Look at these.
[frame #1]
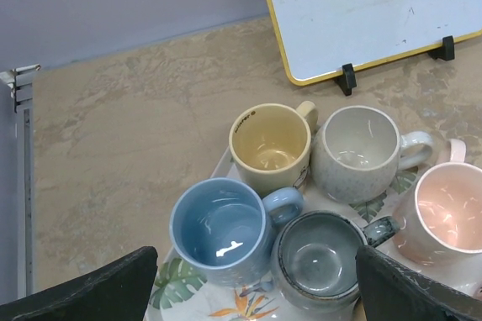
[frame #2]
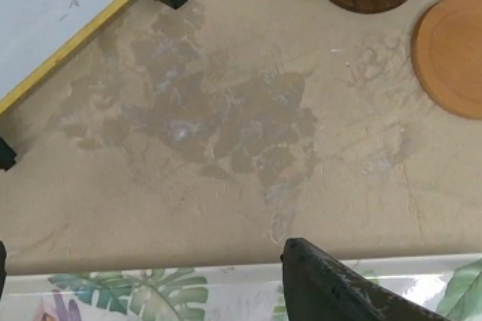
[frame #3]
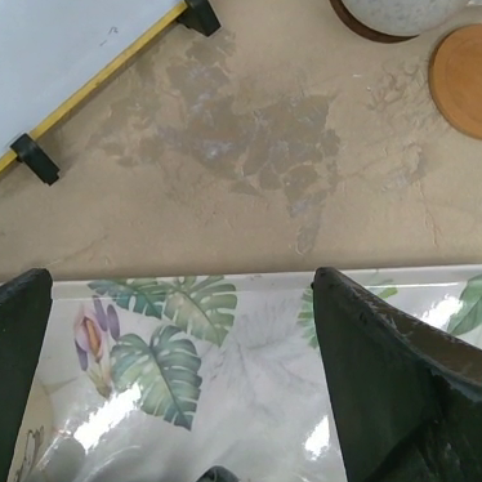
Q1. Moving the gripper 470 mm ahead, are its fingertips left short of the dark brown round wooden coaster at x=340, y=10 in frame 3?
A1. no

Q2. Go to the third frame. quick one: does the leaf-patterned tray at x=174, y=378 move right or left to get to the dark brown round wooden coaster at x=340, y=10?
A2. right

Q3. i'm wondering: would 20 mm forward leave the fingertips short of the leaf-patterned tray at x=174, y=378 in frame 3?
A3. yes

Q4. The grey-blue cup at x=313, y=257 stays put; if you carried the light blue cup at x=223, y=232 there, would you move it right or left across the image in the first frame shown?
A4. right

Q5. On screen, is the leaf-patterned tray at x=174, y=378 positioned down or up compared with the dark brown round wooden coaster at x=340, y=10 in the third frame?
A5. down

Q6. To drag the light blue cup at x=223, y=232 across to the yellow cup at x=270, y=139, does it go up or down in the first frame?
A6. up

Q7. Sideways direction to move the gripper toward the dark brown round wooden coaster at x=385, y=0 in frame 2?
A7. right

